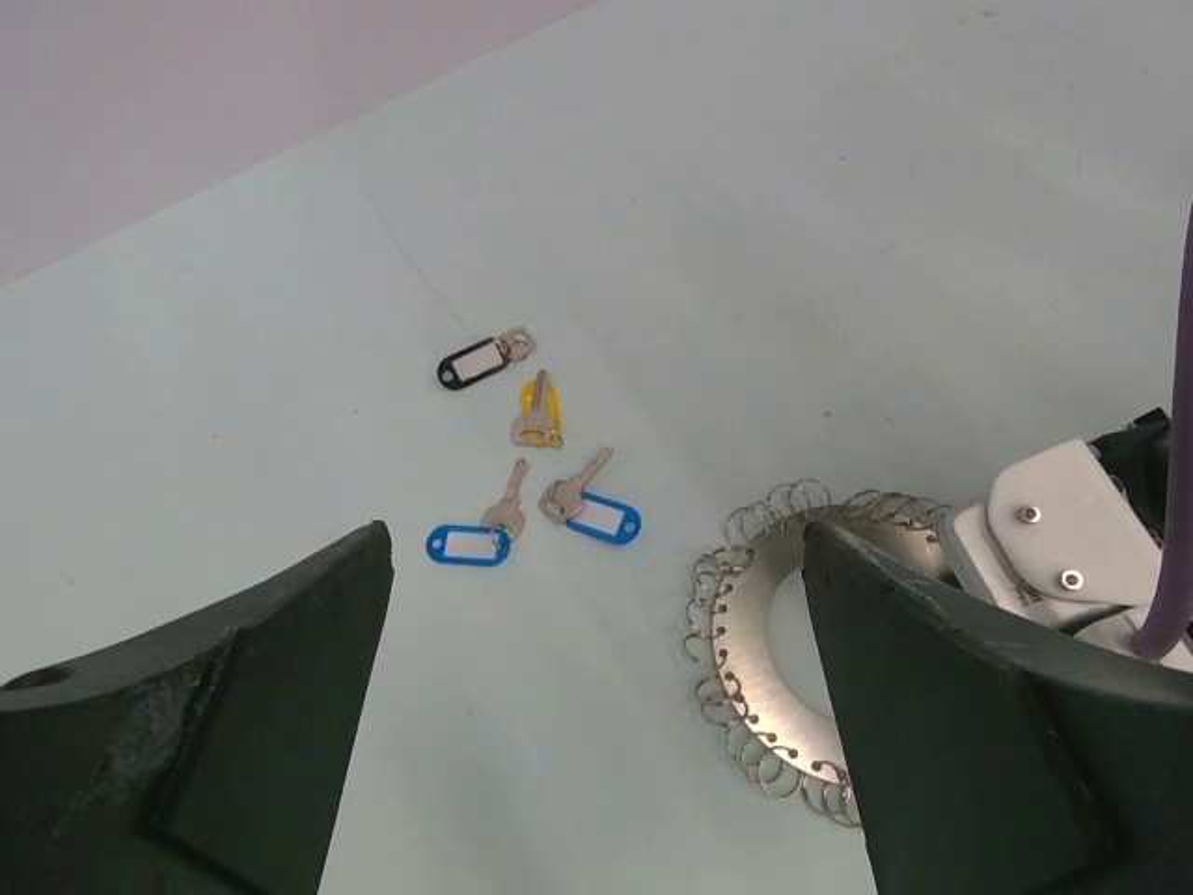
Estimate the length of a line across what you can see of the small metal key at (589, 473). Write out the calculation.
Actual span ≈ 5.3 cm
Edges: (547, 516), (612, 451)
Span in pixels = sqrt((612 - 547)^2 + (516 - 451)^2) = 92 px
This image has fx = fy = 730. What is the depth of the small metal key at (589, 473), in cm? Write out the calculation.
Distance = focal length * actual span / span in pixels = 730 * 5.3 / 92 = 42.1 cm
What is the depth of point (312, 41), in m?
0.535
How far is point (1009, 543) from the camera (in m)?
0.202
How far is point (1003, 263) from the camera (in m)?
0.463
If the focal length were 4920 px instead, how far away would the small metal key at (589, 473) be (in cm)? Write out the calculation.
Distance = focal length * actual span / span in pixels = 4920 * 5.3 / 92 = 283.4 cm
